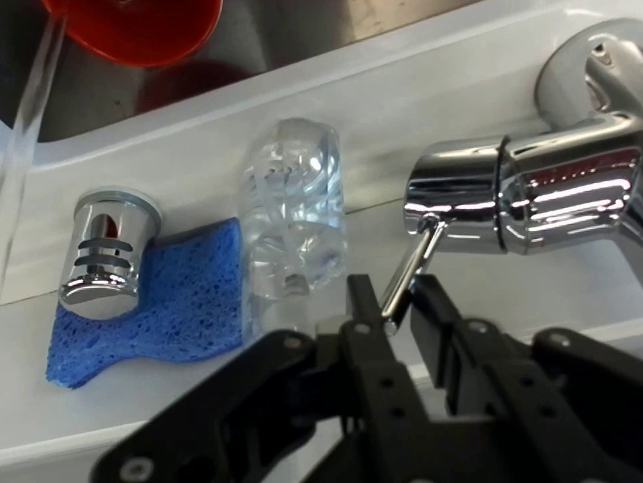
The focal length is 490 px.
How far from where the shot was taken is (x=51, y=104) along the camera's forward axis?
10.55 inches

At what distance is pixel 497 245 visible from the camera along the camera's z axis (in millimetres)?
191

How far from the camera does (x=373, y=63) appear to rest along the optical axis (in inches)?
8.43

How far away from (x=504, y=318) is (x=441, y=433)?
155 mm

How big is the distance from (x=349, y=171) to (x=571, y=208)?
0.366ft

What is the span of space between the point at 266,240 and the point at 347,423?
4.19 inches

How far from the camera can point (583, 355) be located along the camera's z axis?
0.378ft

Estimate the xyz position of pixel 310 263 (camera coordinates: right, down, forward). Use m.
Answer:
(-0.005, 0.009, 0.208)

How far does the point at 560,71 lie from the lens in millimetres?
220

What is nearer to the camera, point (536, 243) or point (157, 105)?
point (536, 243)

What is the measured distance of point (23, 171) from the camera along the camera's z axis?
9.38 inches

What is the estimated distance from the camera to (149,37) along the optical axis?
0.872ft

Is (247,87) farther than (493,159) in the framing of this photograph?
Yes

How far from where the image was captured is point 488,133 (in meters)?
0.250

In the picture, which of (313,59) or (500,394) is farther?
(313,59)

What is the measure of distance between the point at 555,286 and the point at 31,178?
0.258 metres

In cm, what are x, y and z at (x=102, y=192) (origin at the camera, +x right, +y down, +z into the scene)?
(-11.3, -2.5, 25.0)

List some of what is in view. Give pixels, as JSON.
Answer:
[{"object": "clear bottle", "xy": [291, 207]}]
